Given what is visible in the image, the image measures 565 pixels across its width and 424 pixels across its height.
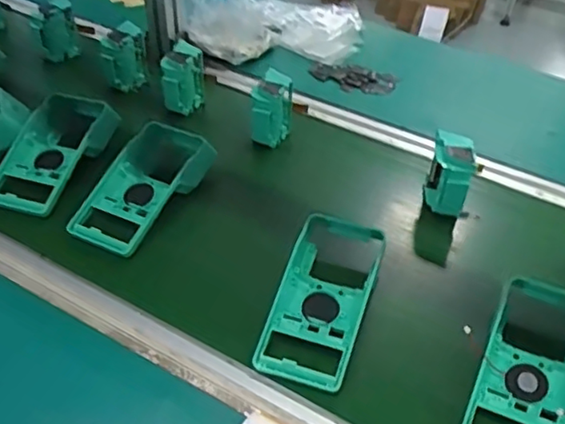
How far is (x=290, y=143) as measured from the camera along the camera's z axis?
0.865 metres

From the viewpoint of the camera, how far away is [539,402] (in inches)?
19.33

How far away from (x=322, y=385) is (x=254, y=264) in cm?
33.7

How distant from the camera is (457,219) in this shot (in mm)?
730

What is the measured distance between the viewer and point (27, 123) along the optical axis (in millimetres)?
790

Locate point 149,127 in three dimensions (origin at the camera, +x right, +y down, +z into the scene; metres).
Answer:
(-0.163, -0.099, 0.755)

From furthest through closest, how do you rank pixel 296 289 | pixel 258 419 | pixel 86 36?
pixel 86 36
pixel 296 289
pixel 258 419

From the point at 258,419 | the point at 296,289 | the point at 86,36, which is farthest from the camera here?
the point at 86,36

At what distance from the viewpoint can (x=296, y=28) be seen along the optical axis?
1062 millimetres

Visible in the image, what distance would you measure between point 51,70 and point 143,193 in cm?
45.6

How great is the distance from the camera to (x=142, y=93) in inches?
38.55

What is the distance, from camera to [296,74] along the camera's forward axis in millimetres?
987

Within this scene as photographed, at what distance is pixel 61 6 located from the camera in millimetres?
989

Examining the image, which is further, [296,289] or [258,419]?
[296,289]

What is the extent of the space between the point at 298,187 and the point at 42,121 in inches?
13.73

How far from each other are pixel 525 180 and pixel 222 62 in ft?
1.643

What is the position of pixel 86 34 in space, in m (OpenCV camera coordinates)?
(-0.322, -0.287, 1.039)

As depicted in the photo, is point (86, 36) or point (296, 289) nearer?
point (296, 289)

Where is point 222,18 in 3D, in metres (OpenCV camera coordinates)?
(-0.091, -0.288, 0.957)

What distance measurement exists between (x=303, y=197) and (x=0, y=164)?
1.293 ft

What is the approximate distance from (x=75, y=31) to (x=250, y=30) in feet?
0.952

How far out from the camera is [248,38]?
3.190ft
